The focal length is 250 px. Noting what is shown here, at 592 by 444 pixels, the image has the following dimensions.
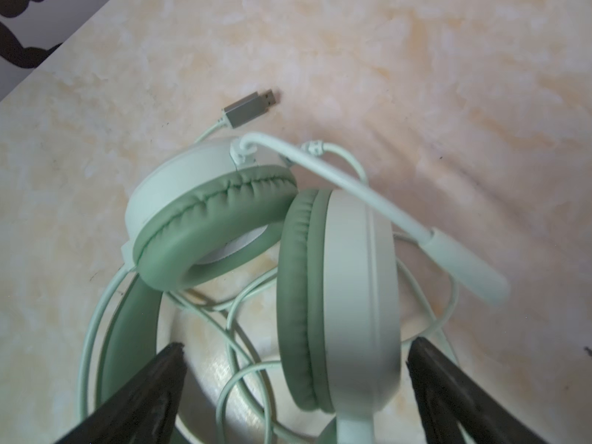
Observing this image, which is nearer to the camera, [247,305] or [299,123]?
[247,305]

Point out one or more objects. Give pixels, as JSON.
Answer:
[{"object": "microphone boom", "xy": [374, 200]}]

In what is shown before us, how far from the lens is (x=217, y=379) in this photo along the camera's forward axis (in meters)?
0.189

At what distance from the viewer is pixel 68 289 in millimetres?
226

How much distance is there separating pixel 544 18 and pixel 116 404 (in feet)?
1.115

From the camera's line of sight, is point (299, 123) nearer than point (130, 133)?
Yes

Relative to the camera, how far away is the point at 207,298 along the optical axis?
0.660 ft

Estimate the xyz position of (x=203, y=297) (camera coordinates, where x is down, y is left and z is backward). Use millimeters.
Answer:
(56, 74, -202)

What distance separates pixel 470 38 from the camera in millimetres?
201

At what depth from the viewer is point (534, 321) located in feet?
0.523

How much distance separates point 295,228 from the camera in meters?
0.101

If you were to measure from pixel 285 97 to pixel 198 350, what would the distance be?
0.691ft

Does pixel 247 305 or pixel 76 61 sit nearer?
pixel 247 305

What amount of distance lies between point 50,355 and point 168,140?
0.201 meters

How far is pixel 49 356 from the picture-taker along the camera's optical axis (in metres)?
0.217

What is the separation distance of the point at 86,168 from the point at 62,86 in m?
0.114

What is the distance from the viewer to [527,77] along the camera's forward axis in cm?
18.7

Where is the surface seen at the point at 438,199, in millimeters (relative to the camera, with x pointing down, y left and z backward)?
(-16, -105, -183)
